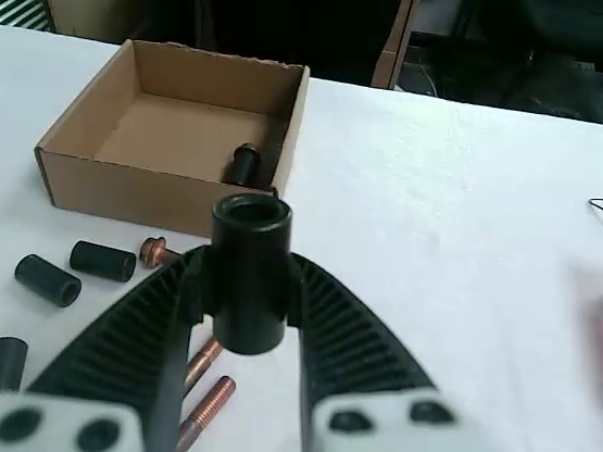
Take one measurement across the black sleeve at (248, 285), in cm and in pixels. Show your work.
Real size ≈ 4.3 cm
Edges: (248, 193), (248, 354)
Size in pixels = 354 - 193 = 161 px
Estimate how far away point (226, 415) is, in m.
0.238
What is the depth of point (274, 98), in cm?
41.4
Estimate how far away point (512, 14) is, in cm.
159.4
